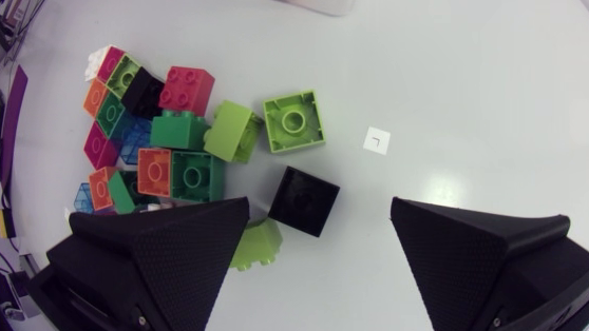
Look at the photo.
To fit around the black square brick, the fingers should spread 3.1cm.
